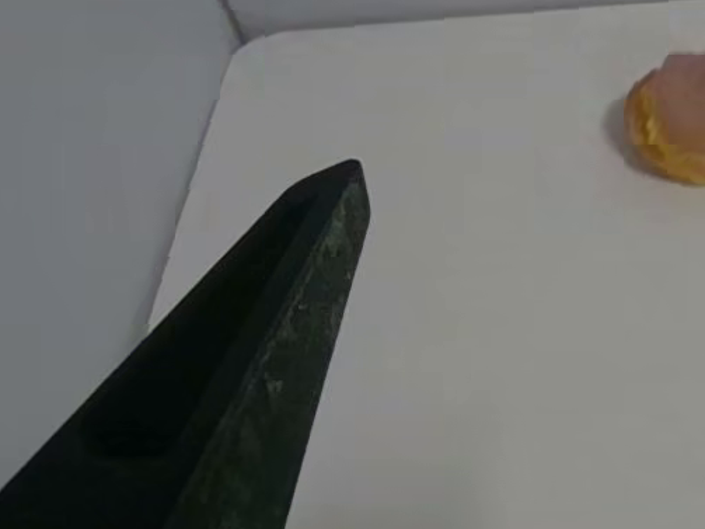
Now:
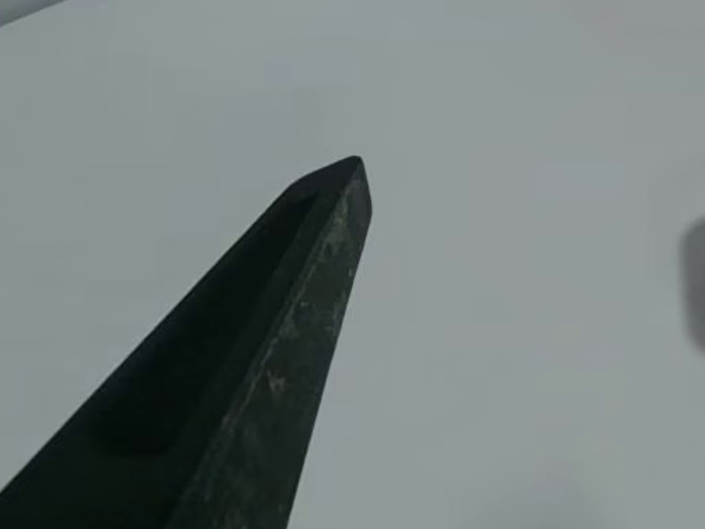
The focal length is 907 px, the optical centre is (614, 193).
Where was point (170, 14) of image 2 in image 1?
[551, 57]
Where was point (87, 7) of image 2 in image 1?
[488, 27]
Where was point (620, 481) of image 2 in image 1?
out of view
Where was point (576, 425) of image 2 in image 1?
out of view
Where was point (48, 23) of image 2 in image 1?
[456, 29]
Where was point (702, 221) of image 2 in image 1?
out of view
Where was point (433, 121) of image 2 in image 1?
out of view
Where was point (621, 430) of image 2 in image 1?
out of view
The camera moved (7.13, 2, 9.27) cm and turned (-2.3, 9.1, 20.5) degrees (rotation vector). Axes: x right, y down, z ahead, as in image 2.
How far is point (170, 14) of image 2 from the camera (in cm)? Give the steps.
In image 1: (551, 57)
Lens distortion: small
Corrected for the turn = (551, 57) rotated by (2.3, -9.1, -20.5) degrees = (353, 74)
Shift in x = 353 - 170 = 183 px
Pixels from centre = 353 - 614 = -261 px
Depth = (focal length · move right - pixels from centre · move ahead) / shift = (907 · 7.13 - (-261) · 9.27) / 183 = (6466.91 - (-2419.47)) / 183 = 8886.38 / 183 = 48.6 cm
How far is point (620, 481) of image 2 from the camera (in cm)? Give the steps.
In image 1: out of view, so can't triangulate
Depth ≈ 30.0 cm
